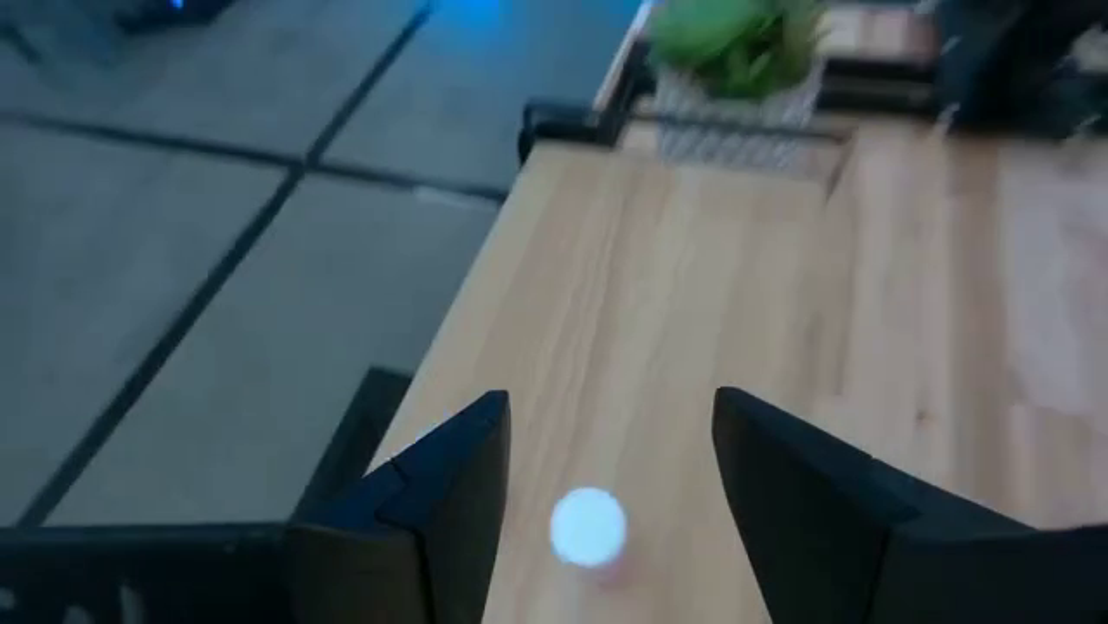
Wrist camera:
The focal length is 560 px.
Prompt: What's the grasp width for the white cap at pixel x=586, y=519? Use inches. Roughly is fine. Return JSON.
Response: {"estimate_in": 1}

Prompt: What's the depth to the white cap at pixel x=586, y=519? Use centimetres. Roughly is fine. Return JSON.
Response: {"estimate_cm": 20}

